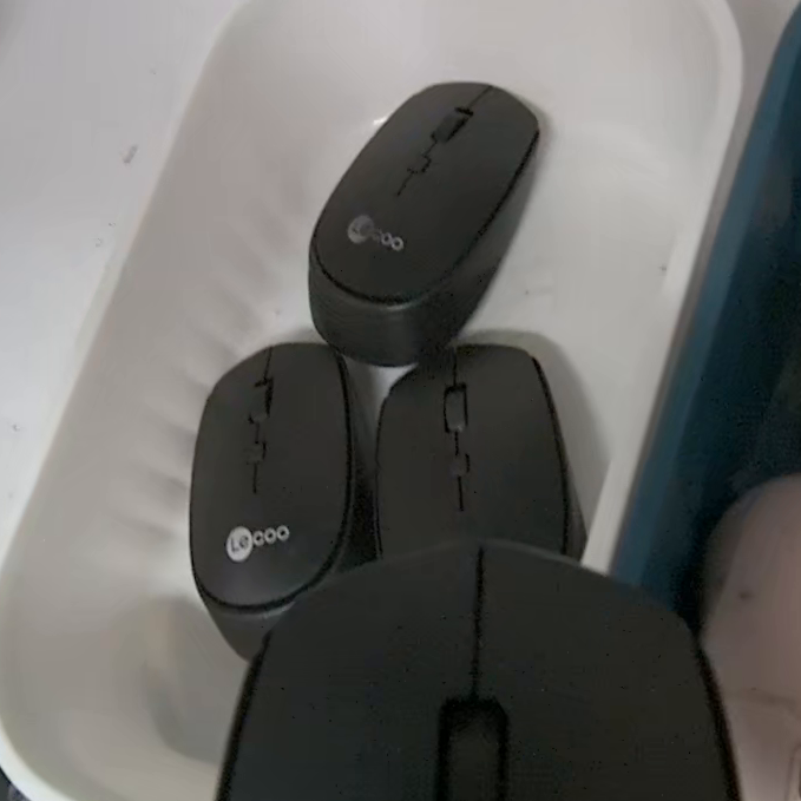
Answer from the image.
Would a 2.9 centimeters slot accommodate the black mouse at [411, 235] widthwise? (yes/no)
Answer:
no
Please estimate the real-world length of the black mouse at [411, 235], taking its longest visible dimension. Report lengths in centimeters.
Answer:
9.5
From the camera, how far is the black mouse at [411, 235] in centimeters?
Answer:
24.3
